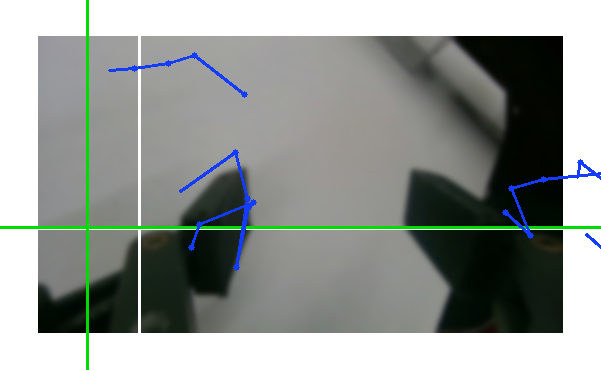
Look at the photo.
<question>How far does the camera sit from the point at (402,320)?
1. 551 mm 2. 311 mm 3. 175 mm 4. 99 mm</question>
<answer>3</answer>
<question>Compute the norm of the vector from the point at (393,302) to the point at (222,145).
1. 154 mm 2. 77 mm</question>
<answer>1</answer>
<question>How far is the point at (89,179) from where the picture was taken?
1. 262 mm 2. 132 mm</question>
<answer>2</answer>
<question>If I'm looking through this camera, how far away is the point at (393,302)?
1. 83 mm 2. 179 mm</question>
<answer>2</answer>
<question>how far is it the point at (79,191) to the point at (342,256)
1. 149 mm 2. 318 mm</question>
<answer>1</answer>
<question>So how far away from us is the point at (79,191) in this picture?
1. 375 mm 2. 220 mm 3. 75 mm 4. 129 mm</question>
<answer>4</answer>
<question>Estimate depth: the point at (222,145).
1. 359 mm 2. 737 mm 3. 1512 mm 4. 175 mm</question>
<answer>4</answer>
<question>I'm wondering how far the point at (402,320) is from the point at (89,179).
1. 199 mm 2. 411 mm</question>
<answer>1</answer>
